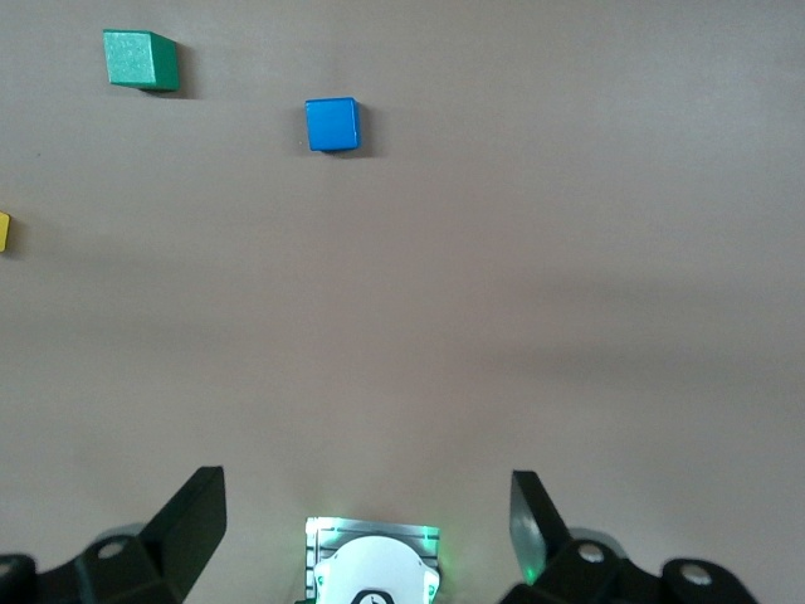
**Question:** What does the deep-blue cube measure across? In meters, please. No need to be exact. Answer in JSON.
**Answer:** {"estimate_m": 0.05}

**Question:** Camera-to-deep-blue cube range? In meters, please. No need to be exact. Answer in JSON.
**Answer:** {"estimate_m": 0.50}

